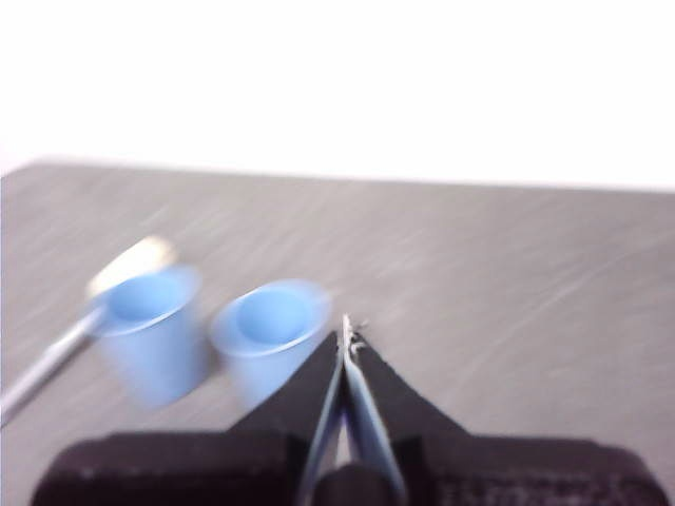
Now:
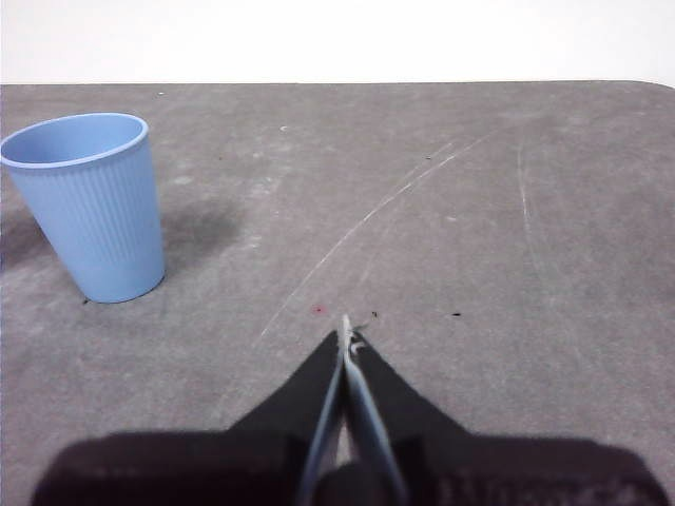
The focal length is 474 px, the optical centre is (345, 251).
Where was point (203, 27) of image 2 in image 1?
[341, 136]
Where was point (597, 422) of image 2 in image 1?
out of view
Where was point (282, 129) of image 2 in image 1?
[405, 242]
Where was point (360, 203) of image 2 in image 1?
[474, 344]
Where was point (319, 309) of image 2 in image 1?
hidden
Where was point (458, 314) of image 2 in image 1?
hidden
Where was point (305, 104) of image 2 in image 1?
[425, 211]
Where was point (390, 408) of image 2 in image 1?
on the gripper
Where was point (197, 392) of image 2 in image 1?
out of view
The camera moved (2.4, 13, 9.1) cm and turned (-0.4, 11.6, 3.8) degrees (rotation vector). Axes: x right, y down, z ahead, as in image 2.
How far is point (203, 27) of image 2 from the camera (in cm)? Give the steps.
In image 1: (341, 136)
Lens distortion: small
Without the rotation = (341, 136) rotated by (0.4, -11.6, -3.8) degrees = (235, 133)
Shift in y = 133 - 27 = 106 px
Pixels from centre = 133 - 251 = -118 px
Depth = (focal length * move down - pixels from centre * move ahead) / shift = (474 * 13 - (-118) * 9.1) / 106 = (6162 - (-1073.8)) / 106 = 7235.8 / 106 = 68.3 cm
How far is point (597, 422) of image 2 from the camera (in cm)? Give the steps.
In image 1: out of view, so can't triangulate
Estimated depth ~ 23.6 cm
